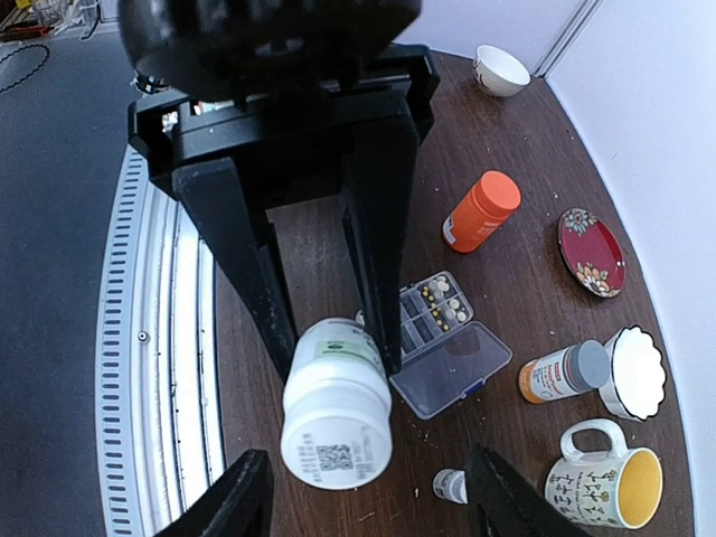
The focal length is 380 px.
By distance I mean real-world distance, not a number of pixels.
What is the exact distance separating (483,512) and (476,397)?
1.142 ft

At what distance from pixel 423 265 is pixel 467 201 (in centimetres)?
9.2

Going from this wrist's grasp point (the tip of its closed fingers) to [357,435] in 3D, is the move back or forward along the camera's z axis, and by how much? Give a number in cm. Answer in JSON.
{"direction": "back", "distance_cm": 1.7}

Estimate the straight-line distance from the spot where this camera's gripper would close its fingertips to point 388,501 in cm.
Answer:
29.7

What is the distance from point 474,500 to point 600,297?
1.823 feet

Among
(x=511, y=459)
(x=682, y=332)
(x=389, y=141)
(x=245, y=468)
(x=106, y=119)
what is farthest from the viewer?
(x=682, y=332)

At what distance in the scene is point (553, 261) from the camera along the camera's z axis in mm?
516

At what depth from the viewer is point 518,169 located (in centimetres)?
58.2

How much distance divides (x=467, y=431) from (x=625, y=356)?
0.286 meters

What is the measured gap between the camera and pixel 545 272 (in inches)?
19.77

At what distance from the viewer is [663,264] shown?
550 mm

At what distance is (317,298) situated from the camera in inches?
15.78

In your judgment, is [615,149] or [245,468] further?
[615,149]

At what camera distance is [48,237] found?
33.6 centimetres

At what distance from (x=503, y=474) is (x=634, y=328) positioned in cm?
52.8

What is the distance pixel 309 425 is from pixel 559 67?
0.983m

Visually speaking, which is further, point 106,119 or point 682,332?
point 682,332

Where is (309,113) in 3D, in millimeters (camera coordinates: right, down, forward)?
(-15, -42, 99)

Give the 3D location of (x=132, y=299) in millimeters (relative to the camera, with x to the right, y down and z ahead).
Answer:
(-239, 35, 343)

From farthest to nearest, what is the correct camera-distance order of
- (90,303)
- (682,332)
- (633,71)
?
(633,71), (682,332), (90,303)

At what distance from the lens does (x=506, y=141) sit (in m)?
0.607

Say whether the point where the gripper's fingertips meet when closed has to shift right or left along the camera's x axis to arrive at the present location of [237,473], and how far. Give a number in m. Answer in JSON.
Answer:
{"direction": "left", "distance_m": 0.031}

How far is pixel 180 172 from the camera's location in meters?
0.094

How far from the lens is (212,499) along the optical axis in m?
0.066

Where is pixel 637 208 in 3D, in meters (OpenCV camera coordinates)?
(0.535, -0.111, 0.604)

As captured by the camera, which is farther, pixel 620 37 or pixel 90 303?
pixel 620 37

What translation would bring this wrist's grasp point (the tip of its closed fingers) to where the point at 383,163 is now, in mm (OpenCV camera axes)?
(4, -83, 11)
